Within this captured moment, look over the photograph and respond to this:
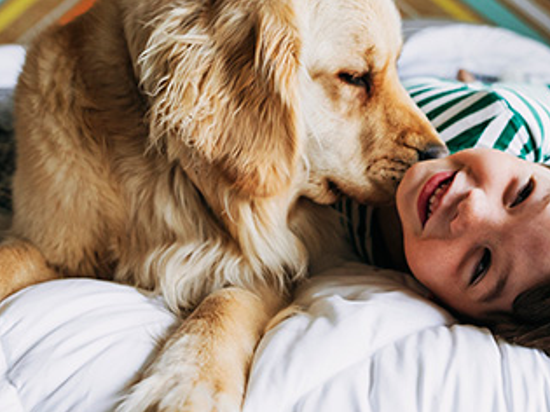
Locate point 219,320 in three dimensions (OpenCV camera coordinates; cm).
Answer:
(-8, 17, 91)

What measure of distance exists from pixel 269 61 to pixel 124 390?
21.9 inches

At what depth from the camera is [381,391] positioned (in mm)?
639

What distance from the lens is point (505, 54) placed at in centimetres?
287

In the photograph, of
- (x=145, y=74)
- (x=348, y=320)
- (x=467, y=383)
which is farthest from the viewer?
(x=145, y=74)

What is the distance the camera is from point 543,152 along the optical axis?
3.95ft

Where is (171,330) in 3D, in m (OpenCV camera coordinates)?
(-0.16, 0.20, 0.95)

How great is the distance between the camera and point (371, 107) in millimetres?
1112

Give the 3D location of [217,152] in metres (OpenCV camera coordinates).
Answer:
(-0.10, -0.09, 1.02)

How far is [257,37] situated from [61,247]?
54 cm

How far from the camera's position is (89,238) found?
1158mm

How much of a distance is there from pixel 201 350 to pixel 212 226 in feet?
1.21

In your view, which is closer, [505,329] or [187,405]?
[187,405]

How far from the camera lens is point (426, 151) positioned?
1.08 m

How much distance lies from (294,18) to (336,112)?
0.19 m

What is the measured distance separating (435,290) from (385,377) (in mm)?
313

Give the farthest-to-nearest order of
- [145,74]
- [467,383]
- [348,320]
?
[145,74] > [348,320] > [467,383]

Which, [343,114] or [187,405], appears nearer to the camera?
[187,405]

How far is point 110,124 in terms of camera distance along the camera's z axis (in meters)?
1.14

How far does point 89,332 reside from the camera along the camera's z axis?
0.83m

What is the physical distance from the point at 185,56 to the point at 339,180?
14.4 inches

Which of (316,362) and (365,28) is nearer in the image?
(316,362)

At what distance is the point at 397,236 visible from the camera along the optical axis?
119 cm
